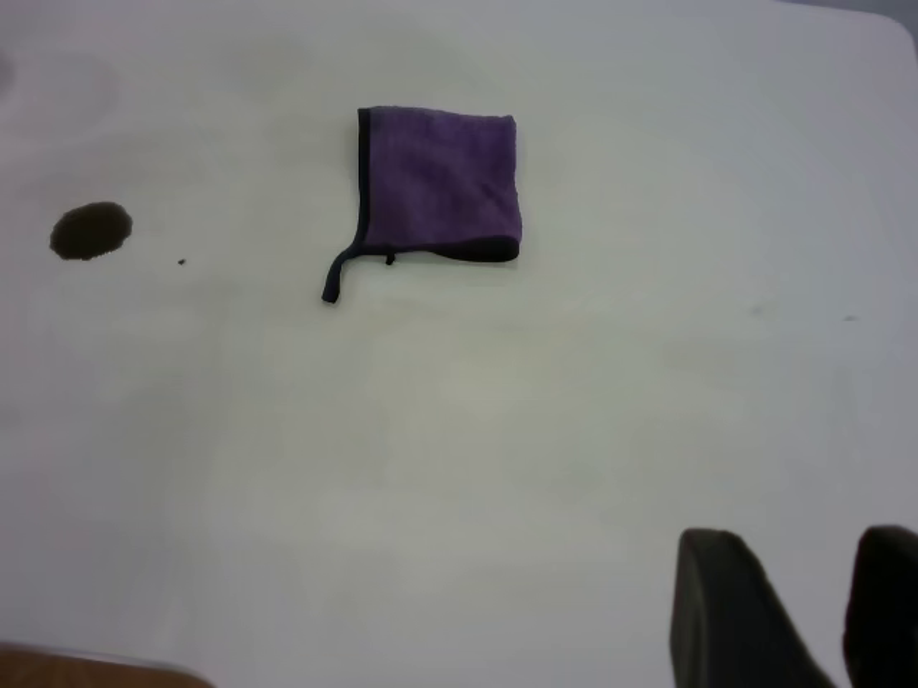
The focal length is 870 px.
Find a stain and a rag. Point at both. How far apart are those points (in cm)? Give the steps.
Stain: at (91, 231), depth: about 57.4 cm
Rag: at (438, 182), depth: about 59.4 cm
Offset in the image plane: about 22.9 cm
Depth offset = 59.4 - 57.4 = 2.0 cm
Total distance = sqrt(offset in the image plane^2 + depth offset^2) = sqrt(22.9^2 + 2.0^2) = 23.0 cm
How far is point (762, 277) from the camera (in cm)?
57.4
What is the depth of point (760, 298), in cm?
56.6
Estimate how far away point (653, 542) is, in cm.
48.3
